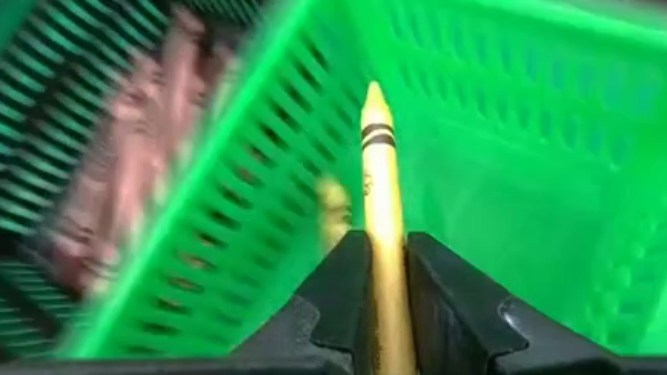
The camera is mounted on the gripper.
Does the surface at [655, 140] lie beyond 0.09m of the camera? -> Yep
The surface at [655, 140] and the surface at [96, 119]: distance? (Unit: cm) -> About 21.0cm
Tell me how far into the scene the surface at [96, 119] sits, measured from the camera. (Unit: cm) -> About 21.8cm
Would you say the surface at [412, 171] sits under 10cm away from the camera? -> Nope
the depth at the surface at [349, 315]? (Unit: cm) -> About 6.8cm
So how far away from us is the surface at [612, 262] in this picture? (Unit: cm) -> About 14.4cm
